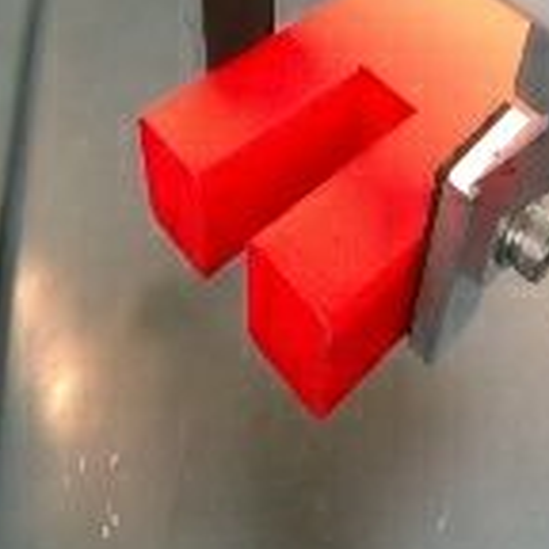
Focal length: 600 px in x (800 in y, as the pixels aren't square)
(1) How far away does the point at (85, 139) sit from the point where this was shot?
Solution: About 33.4 centimetres
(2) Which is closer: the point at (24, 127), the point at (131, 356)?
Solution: The point at (131, 356)
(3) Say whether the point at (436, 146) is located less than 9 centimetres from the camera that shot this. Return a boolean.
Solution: False
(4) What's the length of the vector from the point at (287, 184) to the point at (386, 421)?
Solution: About 10.8 centimetres
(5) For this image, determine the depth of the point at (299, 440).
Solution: About 23.1 centimetres
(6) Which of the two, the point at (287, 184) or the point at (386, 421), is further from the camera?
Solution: The point at (386, 421)
